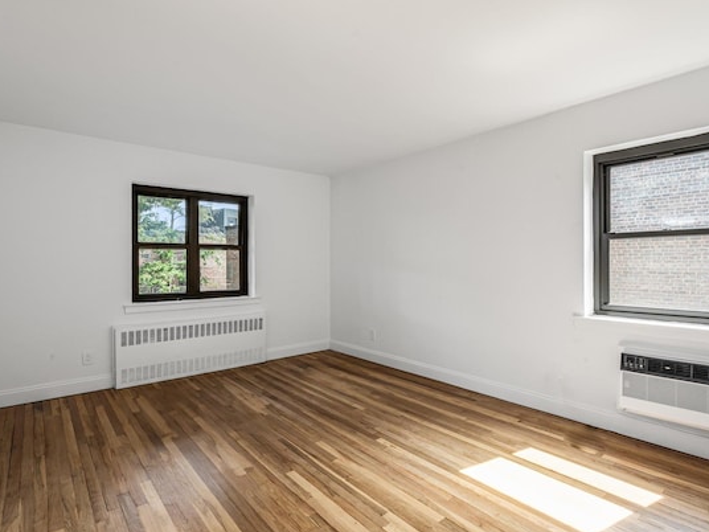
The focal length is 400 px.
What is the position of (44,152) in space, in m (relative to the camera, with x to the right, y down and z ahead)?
(-3.01, -1.10, 3.95)

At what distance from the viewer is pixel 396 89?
3.00m

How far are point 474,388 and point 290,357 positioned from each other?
258 centimetres

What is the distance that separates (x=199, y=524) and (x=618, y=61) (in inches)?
145

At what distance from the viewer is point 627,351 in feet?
9.65

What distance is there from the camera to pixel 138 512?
2.16m

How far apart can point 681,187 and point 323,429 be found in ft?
10.7

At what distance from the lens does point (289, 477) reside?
2.50m

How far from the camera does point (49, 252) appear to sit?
3.98 m

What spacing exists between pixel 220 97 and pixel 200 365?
10.2 ft

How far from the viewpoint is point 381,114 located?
138 inches

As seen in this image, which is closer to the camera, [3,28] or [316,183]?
[3,28]

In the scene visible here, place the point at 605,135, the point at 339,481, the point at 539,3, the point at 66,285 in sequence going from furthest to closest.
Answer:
the point at 66,285 > the point at 605,135 > the point at 339,481 > the point at 539,3

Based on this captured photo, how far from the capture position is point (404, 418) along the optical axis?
342 cm

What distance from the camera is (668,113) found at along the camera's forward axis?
9.27ft

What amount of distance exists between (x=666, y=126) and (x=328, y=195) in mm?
4207

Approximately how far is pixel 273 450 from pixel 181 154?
3.55 m

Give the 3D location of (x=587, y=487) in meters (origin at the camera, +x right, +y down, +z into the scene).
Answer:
(1.39, 1.32, 2.34)

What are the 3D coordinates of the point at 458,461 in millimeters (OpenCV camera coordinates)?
(703, 1319, 2676)

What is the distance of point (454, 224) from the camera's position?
4.31 meters

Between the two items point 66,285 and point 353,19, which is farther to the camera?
point 66,285

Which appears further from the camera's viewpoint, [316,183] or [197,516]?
[316,183]

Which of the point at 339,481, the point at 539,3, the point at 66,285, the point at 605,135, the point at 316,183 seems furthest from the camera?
the point at 316,183
